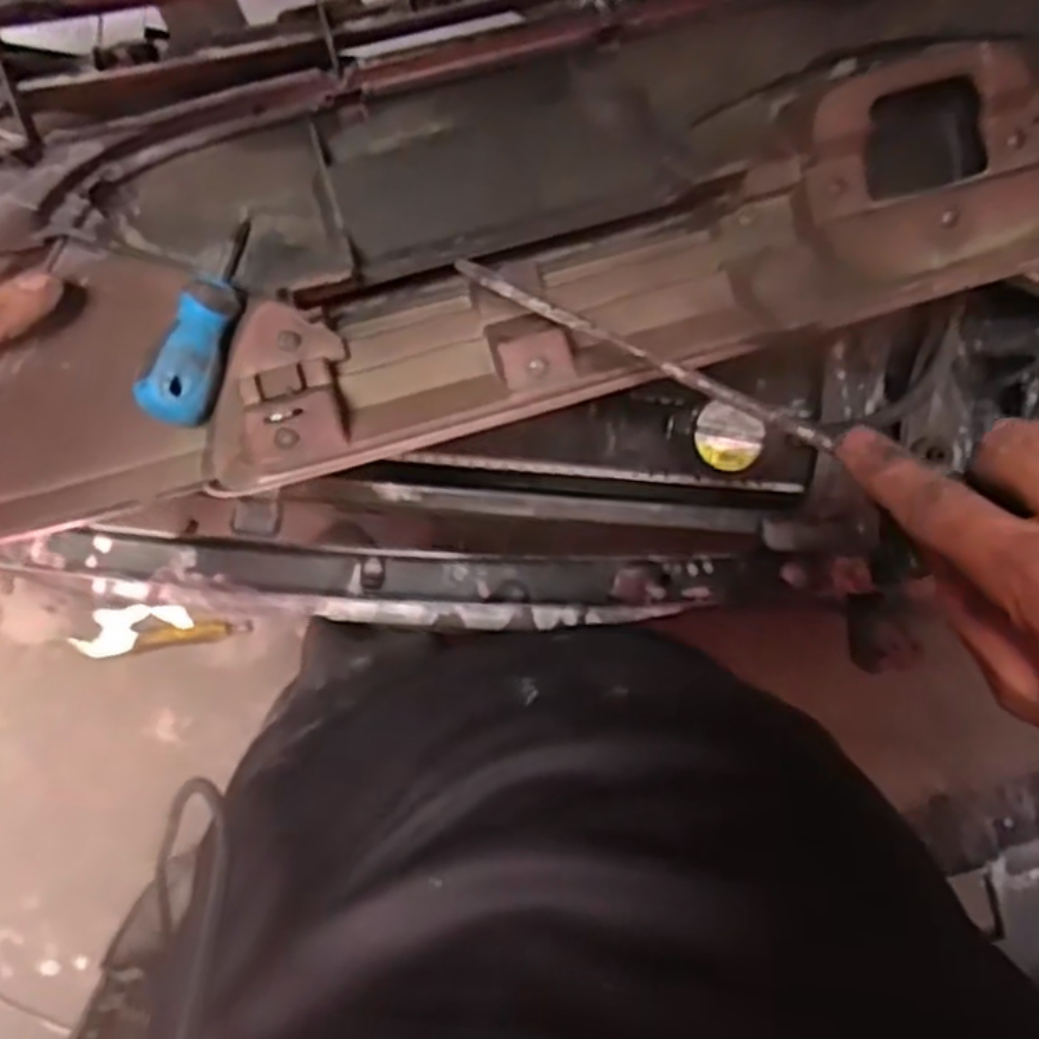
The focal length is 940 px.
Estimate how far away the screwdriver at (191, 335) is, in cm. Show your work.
Edges: (249, 218), (148, 416)
Actual size parallel to the image plane ~ 9.4 cm
Size in pixels = sqrt((249 - 148)**2 + (416 - 218)**2) = 222 px
Depth = focal length * actual size / size in pixels = 940 * 9.4 / 222 = 39.8 cm
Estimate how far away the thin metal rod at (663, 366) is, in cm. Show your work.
Edges: (454, 264), (836, 446)
Actual size parallel to the image plane ~ 16.1 cm
Size in pixels = sqrt((836 - 454)**2 + (446 - 264)**2) = 423 px
Depth = focal length * actual size / size in pixels = 940 * 16.1 / 423 = 35.8 cm
